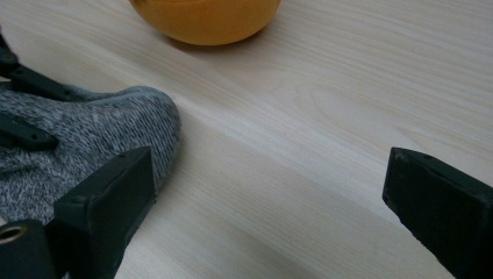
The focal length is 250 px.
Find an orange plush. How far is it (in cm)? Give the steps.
Pixel: (206, 22)
Edges: (148, 22), (268, 22)
Size in pixels = 268 - 148 = 120 px
Real size ~ 9.9 cm
Distance = focal length * real size / size in pixels = 250 * 9.9 / 120 = 20.6 cm
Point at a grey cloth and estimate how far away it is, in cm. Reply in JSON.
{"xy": [112, 123], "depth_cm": 15.4}
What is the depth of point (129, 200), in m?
0.071
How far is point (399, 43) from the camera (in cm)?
22.8
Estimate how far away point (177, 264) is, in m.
0.152
